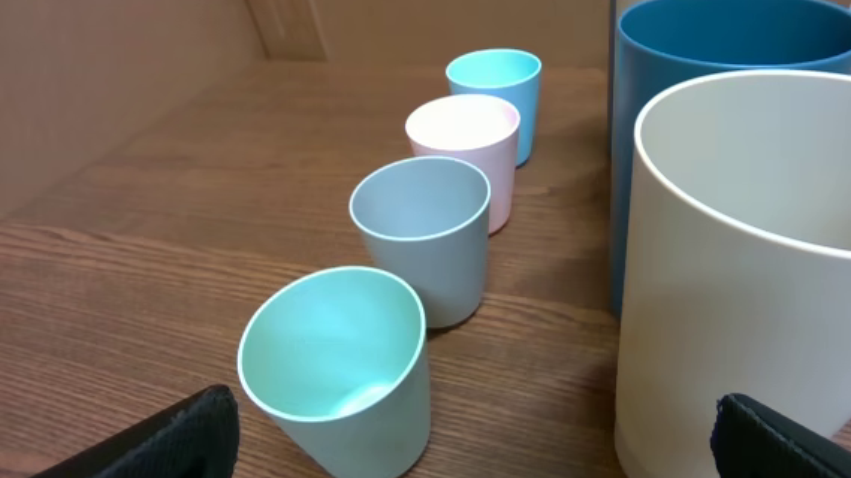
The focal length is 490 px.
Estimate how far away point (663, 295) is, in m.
0.131
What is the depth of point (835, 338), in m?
0.104
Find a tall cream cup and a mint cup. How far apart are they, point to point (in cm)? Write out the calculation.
Tall cream cup: at (778, 269), depth ≈ 9.8 cm
Mint cup: at (337, 372), depth ≈ 24.8 cm
Difference in the image plane ≈ 14.8 cm
Depth difference = 24.8 − 9.8 = 15.0 cm
Total distance = √(difference in the image plane² + depth difference²) = √(14.8² + 15.0²) = 21.1 cm
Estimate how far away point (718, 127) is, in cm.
16.2
